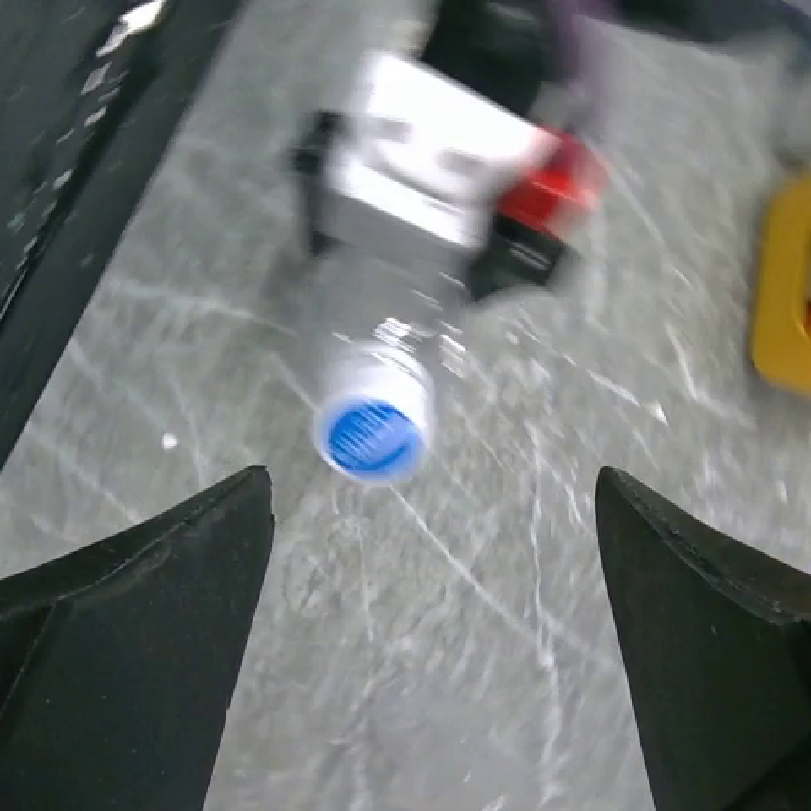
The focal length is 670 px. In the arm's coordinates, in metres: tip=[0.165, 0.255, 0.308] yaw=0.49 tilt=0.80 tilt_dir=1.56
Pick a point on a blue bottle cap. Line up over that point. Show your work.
Blue bottle cap: pixel (372, 433)
Spot straight below the gripper: (382, 449)
Error right in the image ≈ -0.002 m
Error up in the image ≈ 0.005 m
Image right, in the arm's axes = (cos(yaw), sin(yaw)) = (cos(0.49), sin(0.49)) = (0.882, 0.471)
Image up, in the arm's axes = (-sin(yaw), cos(yaw)) = (-0.471, 0.882)
Move = error right * image right + error up * image up = -0.002 * (0.882, 0.471) + 0.005 * (-0.471, 0.882) = (-0.004, 0.003) m
New position = tip + move = (0.165, 0.255) + (-0.004, 0.003) = (0.161, 0.258) m
Distance to move = sqrt((-0.004)^2 + 0.003^2) = 0.005 m
Already lined up (within 0.02 m)? 0.005 < 0.02, so yes
